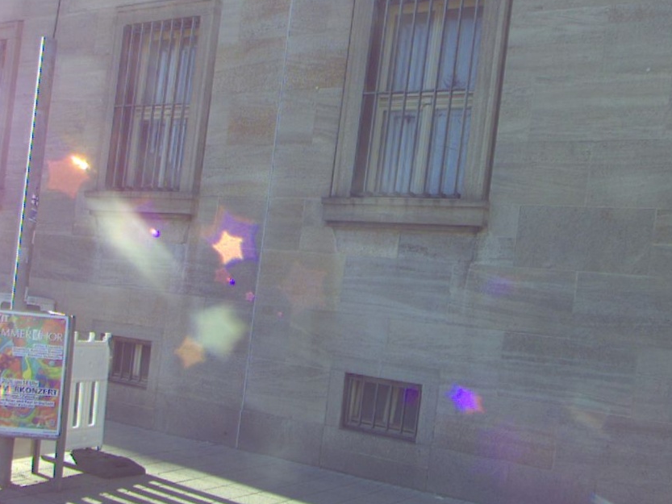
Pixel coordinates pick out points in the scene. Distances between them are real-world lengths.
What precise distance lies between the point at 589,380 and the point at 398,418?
1909 mm

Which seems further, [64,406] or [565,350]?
[565,350]

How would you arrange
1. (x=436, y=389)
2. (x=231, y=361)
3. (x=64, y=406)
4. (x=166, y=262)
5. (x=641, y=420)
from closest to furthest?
(x=64, y=406), (x=641, y=420), (x=436, y=389), (x=231, y=361), (x=166, y=262)

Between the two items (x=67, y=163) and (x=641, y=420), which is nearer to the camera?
(x=641, y=420)

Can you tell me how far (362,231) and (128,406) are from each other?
3460 millimetres

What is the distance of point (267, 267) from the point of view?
27.3 feet

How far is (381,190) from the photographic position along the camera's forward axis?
25.3 feet

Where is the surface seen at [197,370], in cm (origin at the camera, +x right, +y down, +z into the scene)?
(-153, 125, 859)

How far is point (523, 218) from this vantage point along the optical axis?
709 centimetres

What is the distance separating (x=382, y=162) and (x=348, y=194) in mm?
572

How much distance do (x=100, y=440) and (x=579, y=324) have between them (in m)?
4.26

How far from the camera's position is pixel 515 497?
6.74 m

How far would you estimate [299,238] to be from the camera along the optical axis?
819 centimetres

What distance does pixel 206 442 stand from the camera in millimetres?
8360

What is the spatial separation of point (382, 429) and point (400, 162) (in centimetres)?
248

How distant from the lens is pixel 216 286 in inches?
340

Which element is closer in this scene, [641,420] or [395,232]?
[641,420]

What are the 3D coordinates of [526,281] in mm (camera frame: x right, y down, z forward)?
(1648, 259, 6982)

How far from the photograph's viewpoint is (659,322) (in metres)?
6.41

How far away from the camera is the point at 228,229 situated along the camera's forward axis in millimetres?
8645

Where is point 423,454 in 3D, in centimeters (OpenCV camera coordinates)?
(80, 179, 718)

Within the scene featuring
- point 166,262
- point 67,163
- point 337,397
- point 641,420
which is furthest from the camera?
point 67,163

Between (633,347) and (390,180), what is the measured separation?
2868 millimetres
